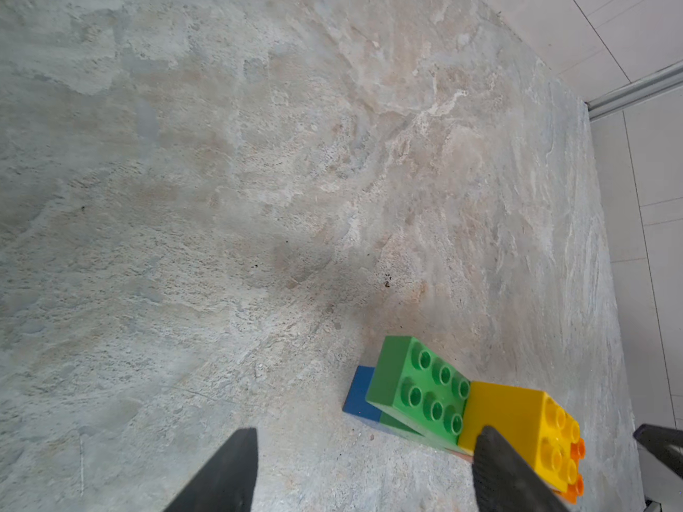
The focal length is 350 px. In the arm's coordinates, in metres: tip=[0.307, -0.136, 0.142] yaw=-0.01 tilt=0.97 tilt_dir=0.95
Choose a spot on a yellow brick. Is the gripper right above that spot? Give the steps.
Yellow brick: at (513, 421)
Spot straight below the gripper: (213, 394)
Offset right in the image ≈ 0.098 m
Offset up in the image ≈ -0.009 m
Image right, in the arm's axes = (cos(yaw), sin(yaw)) = (cos(-0.01), sin(-0.01)) = (1.000, -0.010)
Image up, in the arm's axes = (-sin(yaw), cos(yaw)) = (0.010, 1.000)
Move = offset right · image right + offset up · image up = 0.098 · (1.000, -0.010) + (-0.009) · (0.010, 1.000) = (0.098, -0.010) m
Goal = tip + move = (0.307, -0.136) + (0.098, -0.010) = (0.405, -0.146) m
Length of the move = √(0.098² + (-0.010)²) = 0.099 m
Lined up (within 0.02 m)? 0.099 ≥ 0.02, so no
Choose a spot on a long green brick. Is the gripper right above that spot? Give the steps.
Long green brick: at (421, 388)
Spot straight below the gripper: (213, 394)
Offset right in the image ≈ 0.063 m
Offset up in the image ≈ 0.005 m
Image right, in the arm's axes = (cos(yaw), sin(yaw)) = (cos(-0.01), sin(-0.01)) = (1.000, -0.010)
Image up, in the arm's axes = (-sin(yaw), cos(yaw)) = (0.010, 1.000)
Move = offset right · image right + offset up · image up = 0.063 · (1.000, -0.010) + 0.005 · (0.010, 1.000) = (0.063, 0.004) m
Goal = tip + move = (0.307, -0.136) + (0.063, 0.004) = (0.370, -0.132) m
Length of the move = √(0.063² + 0.004²) = 0.063 m
Lined up (within 0.02 m)? 0.063 ≥ 0.02, so no
